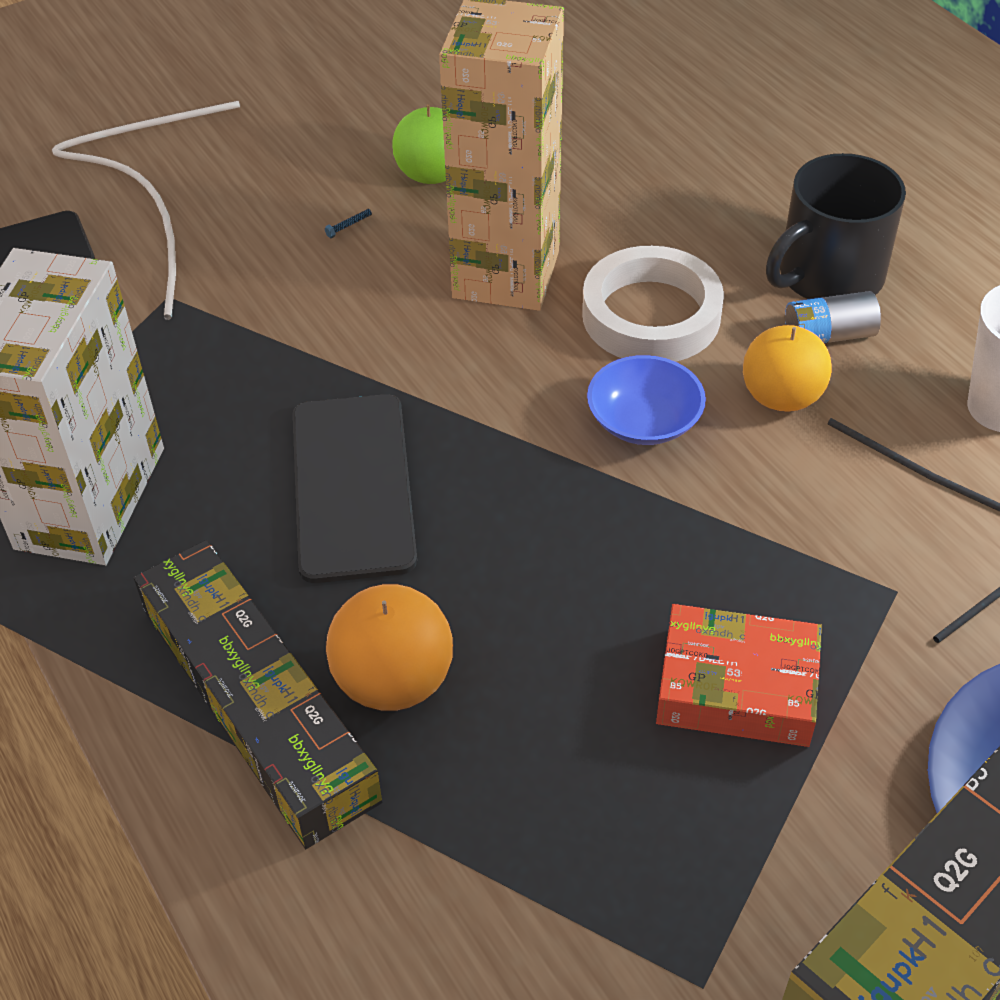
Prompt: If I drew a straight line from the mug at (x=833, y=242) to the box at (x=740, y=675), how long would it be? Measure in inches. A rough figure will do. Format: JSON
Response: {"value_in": 14}

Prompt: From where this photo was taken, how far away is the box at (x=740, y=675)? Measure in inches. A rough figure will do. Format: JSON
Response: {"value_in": 34}

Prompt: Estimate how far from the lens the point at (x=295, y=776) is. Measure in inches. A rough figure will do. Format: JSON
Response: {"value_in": 32}

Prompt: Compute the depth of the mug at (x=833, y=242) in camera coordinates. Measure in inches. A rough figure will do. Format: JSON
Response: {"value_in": 42}

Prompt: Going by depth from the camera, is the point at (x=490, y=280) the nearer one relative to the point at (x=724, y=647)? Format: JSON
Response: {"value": false}

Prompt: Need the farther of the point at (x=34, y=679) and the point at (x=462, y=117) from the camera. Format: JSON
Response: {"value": "point at (x=34, y=679)"}

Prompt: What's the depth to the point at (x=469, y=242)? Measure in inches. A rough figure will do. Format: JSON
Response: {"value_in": 43}

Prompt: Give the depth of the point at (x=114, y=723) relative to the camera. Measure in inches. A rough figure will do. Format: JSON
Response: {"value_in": 35}

